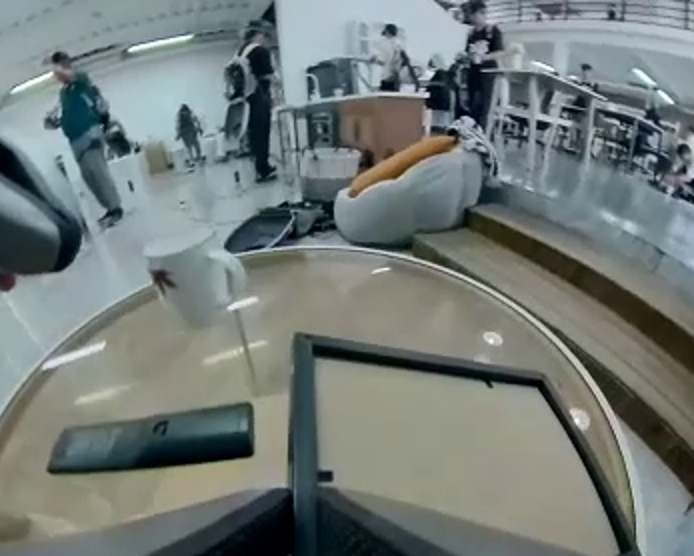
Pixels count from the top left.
The remote at x=153, y=437 — depth? [m] Leave out the unit.
0.16
Determine the distance from the remote at x=153, y=437 to the surface at x=471, y=121. [m] Leave out the unit.
1.94
For the surface at x=367, y=123 and the surface at x=369, y=89, which is farther from the camera?
surface at x=369, y=89
Work out how far the surface at x=491, y=385 is from the camera's viewpoint. [m] Leave out the unit.
0.18
